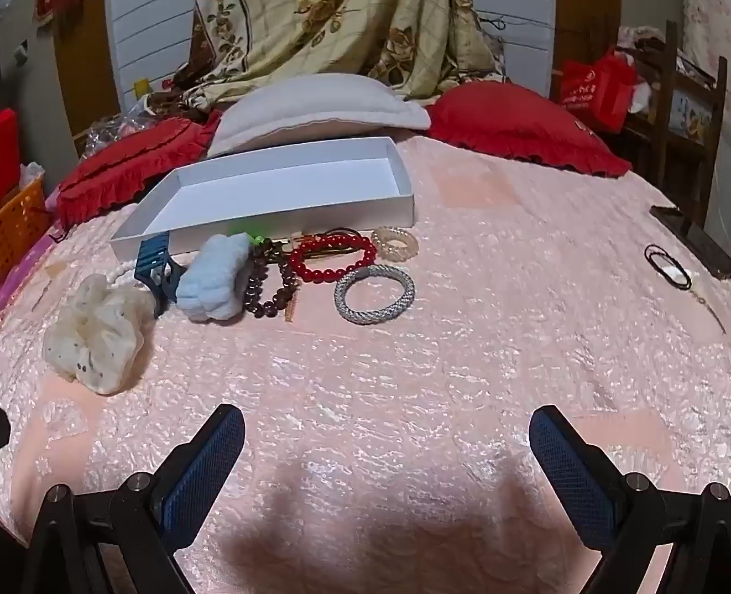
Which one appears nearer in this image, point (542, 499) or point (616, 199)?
point (542, 499)

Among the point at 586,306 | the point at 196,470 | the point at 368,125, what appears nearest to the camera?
the point at 196,470

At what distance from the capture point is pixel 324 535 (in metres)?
0.13

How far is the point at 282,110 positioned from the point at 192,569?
593 millimetres

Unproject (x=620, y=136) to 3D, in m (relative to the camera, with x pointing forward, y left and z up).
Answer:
(0.825, -0.854, 0.561)

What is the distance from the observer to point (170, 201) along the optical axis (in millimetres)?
433

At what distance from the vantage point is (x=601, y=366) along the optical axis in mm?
184

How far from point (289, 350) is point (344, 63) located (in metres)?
0.95

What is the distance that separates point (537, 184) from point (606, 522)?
433mm

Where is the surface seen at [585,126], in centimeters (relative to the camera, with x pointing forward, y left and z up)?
(44.2, -37.1, 29.8)

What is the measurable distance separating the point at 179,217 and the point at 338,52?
0.74m

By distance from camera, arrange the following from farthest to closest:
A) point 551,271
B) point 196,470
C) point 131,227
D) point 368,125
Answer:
point 368,125 → point 131,227 → point 551,271 → point 196,470

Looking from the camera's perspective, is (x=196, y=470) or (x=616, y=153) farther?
(x=616, y=153)

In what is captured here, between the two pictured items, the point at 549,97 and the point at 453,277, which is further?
the point at 549,97

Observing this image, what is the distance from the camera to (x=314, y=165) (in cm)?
46.0

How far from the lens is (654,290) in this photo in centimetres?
23.3

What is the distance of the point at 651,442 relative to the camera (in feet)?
0.45

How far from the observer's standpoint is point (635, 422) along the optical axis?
149 millimetres

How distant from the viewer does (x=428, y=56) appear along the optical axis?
2.891ft

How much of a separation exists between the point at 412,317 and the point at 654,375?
184 millimetres

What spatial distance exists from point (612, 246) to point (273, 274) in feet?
1.10

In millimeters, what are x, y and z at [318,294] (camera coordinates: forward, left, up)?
(255, 36, 2)

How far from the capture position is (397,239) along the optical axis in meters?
0.30
